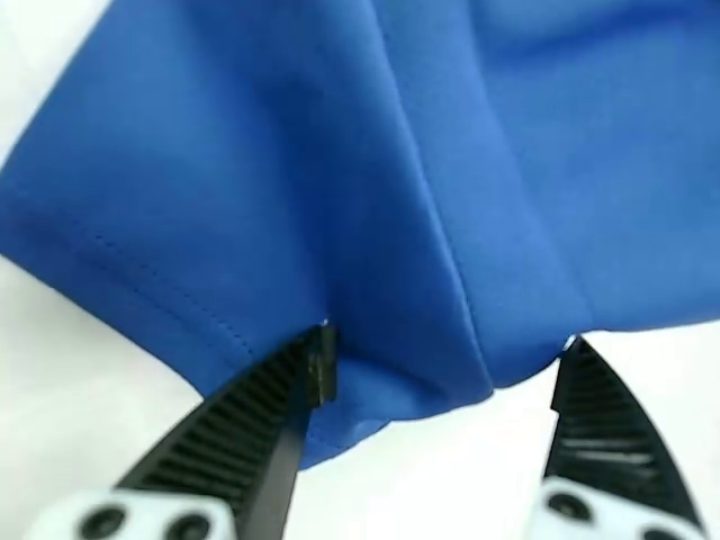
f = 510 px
### Estimate how far from the lens the blue shirt located at (339, 169) is. Round it. Use a full sentence.
The blue shirt located at (339, 169) sits 11cm from the camera.

### Give the depth of point (216, 397) relative to the camera. Round it. Use a full sentence.
The camera's distance to point (216, 397) comes out to 10cm.

### Distance of point (80, 318) from the lens? Round it. Use a full sentence.
In camera coordinates, point (80, 318) has a depth of 13cm.

### How far off is point (194, 497) from whoever took this picture? Round it. Use a full sentence.
In camera coordinates, point (194, 497) has a depth of 8cm.

### If I'm looking through this camera, how far away is point (387, 159)? Round it. Use a full sentence.
Point (387, 159) appears at a camera distance of 11cm.

### How far does the blue shirt located at (339, 169) sit from point (216, 397)? Round it. Use a full sentence.
In the real scene, point (216, 397) and the blue shirt located at (339, 169) are separated by 6cm, point to point.

### depth of point (654, 524)
Round it. Use a full sentence.
Point (654, 524) sits 7cm from the camera.

### what is distance of point (614, 82) to the camera
Round it. Use a full sentence.
The camera's distance to point (614, 82) comes out to 11cm.

